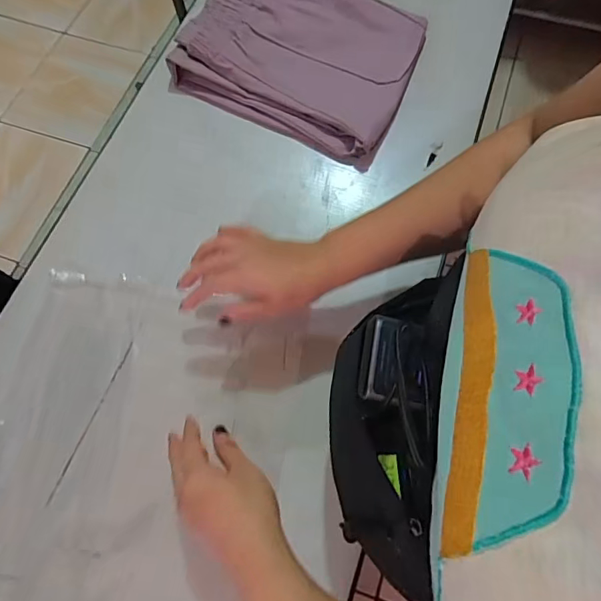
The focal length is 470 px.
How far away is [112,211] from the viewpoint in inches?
22.44

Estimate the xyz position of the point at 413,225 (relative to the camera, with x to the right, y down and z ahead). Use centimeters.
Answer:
(9.8, -6.6, 40.1)

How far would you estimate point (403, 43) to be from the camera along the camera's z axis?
1.928ft

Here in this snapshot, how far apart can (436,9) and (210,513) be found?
29.52 inches

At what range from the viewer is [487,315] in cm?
22.2

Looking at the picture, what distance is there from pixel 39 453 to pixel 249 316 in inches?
10.13

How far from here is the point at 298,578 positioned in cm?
34.7

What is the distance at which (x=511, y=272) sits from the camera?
0.698ft

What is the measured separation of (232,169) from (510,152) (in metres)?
0.35

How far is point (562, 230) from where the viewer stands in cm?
19.6

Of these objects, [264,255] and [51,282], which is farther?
[51,282]

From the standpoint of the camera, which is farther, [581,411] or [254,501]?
[254,501]

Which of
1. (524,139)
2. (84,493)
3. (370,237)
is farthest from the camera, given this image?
(84,493)

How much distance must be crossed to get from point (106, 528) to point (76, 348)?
0.18 meters

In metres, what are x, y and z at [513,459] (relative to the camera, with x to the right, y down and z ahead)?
(0.082, 0.060, 0.187)

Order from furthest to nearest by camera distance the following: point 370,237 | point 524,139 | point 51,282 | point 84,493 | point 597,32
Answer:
point 597,32 > point 51,282 > point 84,493 > point 370,237 > point 524,139

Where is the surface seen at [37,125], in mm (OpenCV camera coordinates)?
(-801, -538, 1429)

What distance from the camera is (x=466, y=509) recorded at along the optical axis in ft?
0.64

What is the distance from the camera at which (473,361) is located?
0.22 m

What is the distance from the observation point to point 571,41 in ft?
4.64

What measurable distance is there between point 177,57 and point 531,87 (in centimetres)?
137.9

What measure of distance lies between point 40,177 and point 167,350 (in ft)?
3.98

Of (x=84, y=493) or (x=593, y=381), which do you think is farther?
(x=84, y=493)
